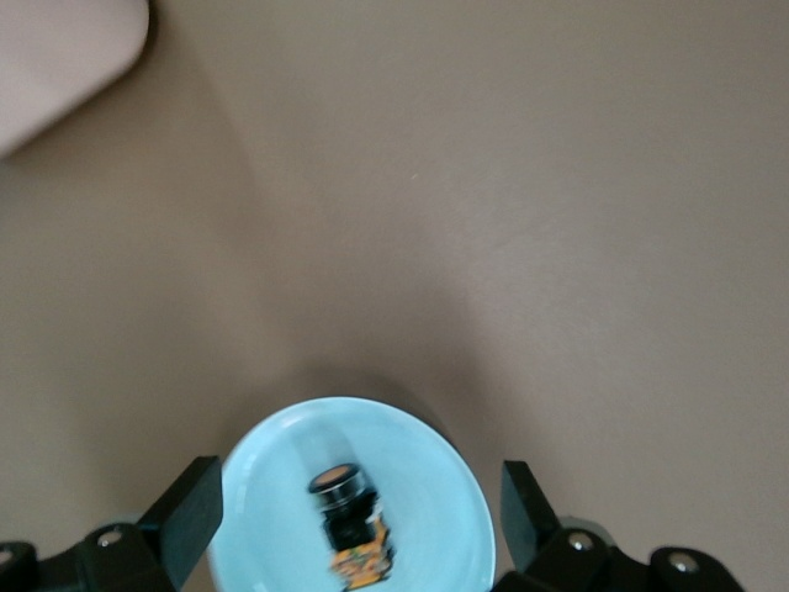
(1) how to center the jaws on the blue plate at (269, 548)? left or right, up or down, how much
Report lengths in centimetres. Roughly is fine.
Solution: 7 cm left, 12 cm down
